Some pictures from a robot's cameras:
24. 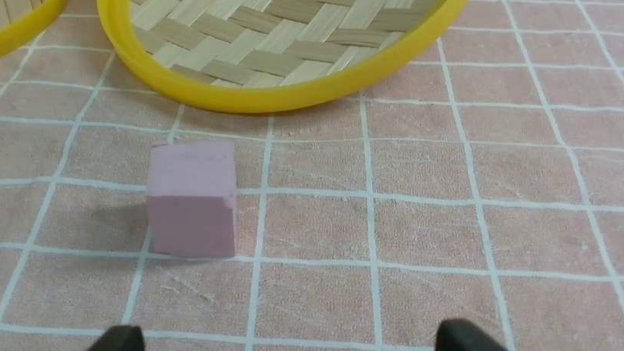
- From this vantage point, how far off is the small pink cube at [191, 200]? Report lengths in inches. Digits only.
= 10.3
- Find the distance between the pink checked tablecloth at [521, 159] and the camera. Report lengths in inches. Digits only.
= 13.5
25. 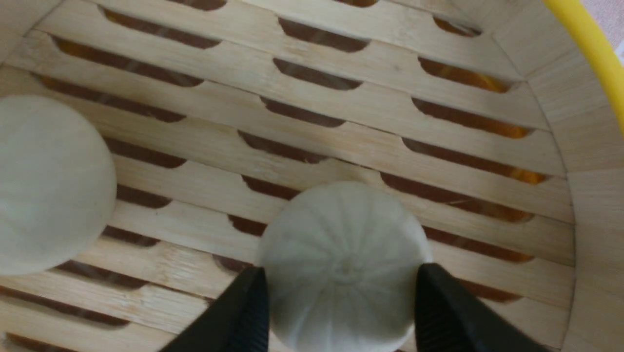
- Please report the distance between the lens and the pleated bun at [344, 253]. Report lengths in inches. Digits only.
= 4.4
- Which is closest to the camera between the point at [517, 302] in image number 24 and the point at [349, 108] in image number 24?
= point at [517, 302] in image number 24
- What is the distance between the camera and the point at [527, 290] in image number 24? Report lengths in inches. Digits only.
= 11.0
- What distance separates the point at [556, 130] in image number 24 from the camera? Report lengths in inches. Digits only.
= 14.2
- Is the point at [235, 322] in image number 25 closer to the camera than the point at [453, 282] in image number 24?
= yes
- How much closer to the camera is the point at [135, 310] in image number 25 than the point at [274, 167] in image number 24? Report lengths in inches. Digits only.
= 7.1
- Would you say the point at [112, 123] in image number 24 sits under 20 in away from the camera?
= yes
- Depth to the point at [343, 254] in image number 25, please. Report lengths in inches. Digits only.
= 4.4
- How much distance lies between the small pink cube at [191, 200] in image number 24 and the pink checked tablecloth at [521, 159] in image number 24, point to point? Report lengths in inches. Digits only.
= 6.6
